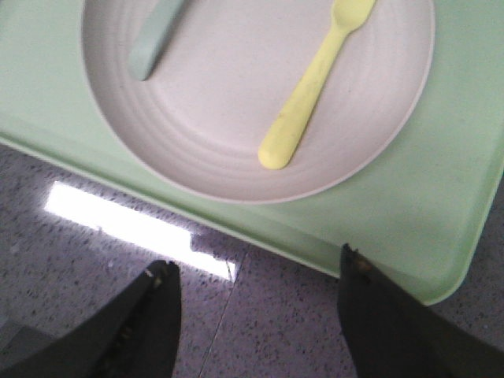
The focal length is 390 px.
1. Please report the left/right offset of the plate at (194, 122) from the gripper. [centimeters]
4.2 centimetres to the left.
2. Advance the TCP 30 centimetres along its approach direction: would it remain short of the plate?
No.
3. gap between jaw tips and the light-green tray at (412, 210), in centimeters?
18.9 centimetres.
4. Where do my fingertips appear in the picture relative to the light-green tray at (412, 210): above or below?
Below.
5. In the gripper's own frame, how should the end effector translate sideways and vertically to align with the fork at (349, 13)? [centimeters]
6.5 centimetres to the right / 8.4 centimetres up.
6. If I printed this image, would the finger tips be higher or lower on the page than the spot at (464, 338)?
Higher.
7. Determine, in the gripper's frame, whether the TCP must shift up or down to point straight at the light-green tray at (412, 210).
Down.
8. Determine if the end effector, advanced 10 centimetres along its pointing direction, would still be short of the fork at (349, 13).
Yes.
